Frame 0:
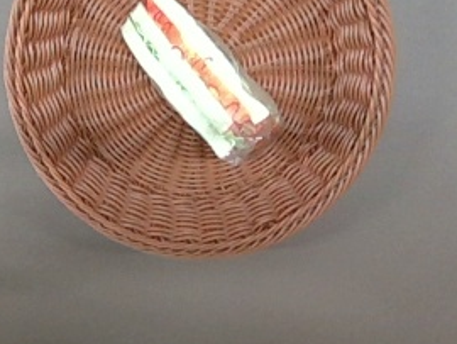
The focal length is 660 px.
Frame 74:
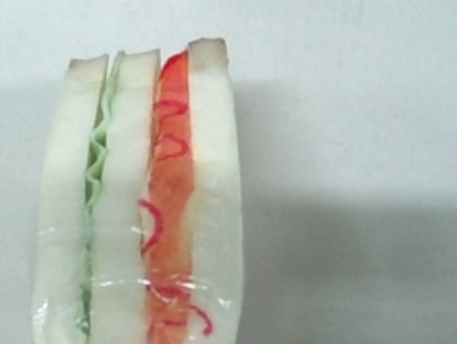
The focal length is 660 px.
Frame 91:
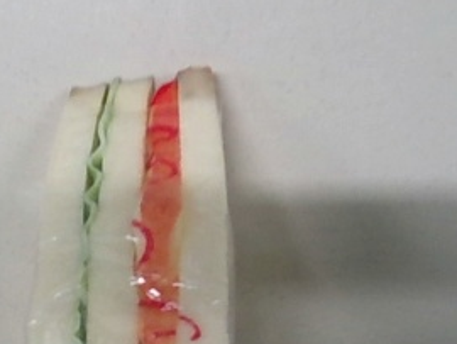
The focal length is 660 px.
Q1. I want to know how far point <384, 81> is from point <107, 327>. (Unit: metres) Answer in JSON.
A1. {"result_m": 0.120}

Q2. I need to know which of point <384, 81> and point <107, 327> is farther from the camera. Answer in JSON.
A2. {"result": "point <384, 81>"}

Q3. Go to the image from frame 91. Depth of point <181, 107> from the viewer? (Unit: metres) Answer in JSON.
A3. {"result_m": 0.187}

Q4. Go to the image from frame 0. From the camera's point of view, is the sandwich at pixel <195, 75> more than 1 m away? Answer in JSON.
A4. {"result": false}

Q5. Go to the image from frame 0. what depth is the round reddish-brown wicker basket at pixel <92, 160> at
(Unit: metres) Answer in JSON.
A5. {"result_m": 0.556}

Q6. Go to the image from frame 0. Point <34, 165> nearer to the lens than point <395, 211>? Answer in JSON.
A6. {"result": true}

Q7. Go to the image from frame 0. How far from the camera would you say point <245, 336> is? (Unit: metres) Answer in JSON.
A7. {"result_m": 0.628}

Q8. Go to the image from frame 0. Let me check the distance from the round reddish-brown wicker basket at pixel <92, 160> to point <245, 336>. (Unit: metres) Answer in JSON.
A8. {"result_m": 0.227}

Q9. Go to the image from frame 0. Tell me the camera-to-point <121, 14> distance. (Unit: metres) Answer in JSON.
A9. {"result_m": 0.532}

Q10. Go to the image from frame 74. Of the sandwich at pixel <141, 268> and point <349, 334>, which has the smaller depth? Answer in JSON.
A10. {"result": "sandwich at pixel <141, 268>"}

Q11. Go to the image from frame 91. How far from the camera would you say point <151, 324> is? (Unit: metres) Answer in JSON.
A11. {"result_m": 0.143}

